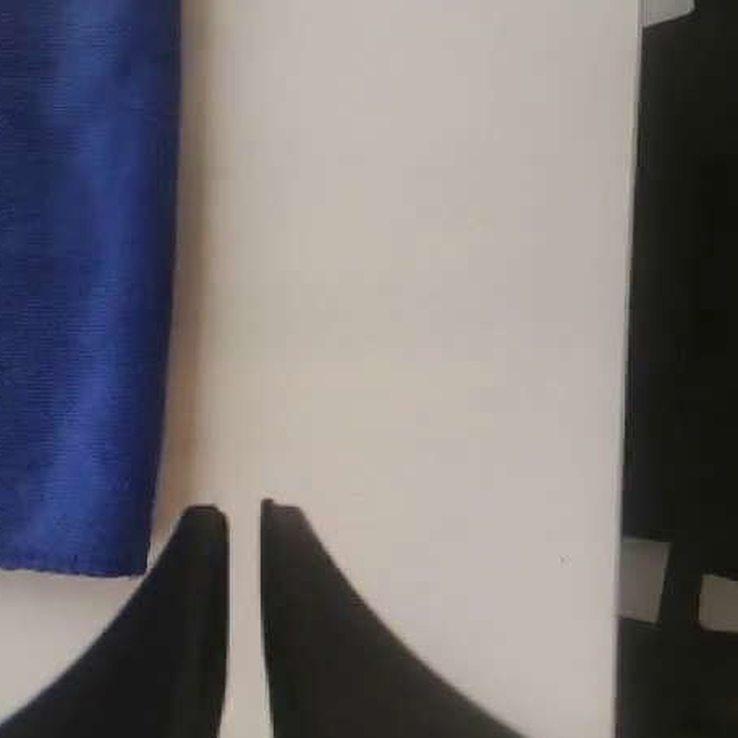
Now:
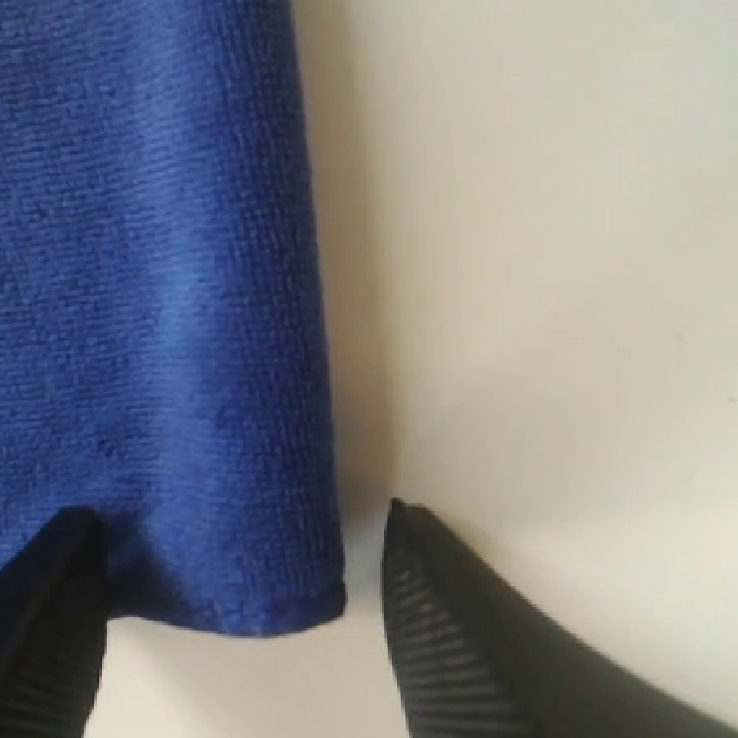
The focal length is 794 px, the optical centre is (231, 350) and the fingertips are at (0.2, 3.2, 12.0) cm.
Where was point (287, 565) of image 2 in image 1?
[123, 539]
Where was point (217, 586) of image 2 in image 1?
[81, 547]
